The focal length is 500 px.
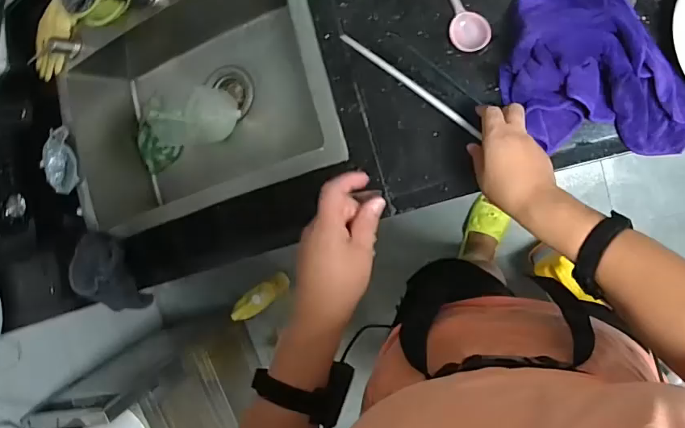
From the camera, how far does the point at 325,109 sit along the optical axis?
2.149ft

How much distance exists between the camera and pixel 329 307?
17.54 inches

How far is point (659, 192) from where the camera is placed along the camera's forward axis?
127.6cm

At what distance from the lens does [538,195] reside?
17.07 inches

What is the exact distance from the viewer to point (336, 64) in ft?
2.100

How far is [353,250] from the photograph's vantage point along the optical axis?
46.3 cm

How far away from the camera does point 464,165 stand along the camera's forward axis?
2.001 feet

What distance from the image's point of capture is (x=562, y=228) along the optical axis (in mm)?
407

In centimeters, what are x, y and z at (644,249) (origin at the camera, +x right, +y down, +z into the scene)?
(25.0, 2.7, 35.7)

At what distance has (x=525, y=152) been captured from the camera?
46.3 centimetres

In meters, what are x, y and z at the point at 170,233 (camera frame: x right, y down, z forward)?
(-0.407, 0.040, 1.115)
